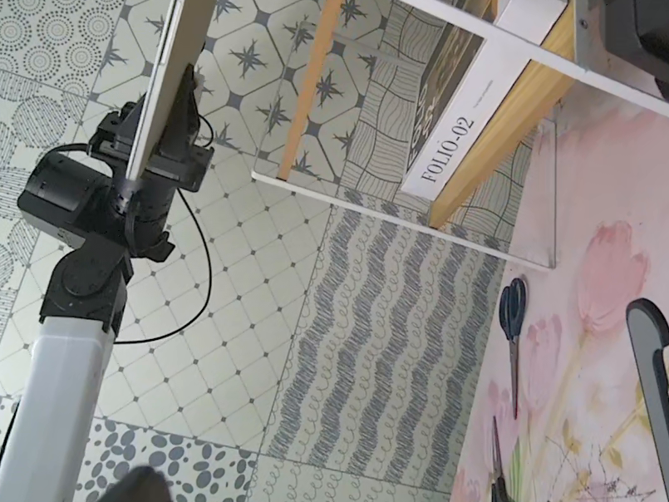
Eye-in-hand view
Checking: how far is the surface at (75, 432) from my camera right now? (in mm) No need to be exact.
540 millimeters

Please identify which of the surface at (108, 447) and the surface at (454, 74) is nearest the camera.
The surface at (454, 74)

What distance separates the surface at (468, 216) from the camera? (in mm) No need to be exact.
823 millimeters

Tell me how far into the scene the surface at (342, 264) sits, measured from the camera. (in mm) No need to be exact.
806 millimeters

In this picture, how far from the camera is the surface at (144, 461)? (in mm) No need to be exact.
797 millimeters

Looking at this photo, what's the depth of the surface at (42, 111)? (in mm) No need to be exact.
756 millimeters

